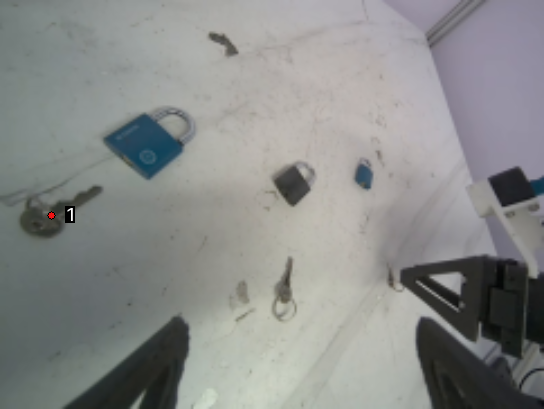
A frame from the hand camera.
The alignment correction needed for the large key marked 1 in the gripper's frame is 15.8 cm left and 1.6 cm up.
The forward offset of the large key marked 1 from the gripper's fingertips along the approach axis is 6.6 cm.
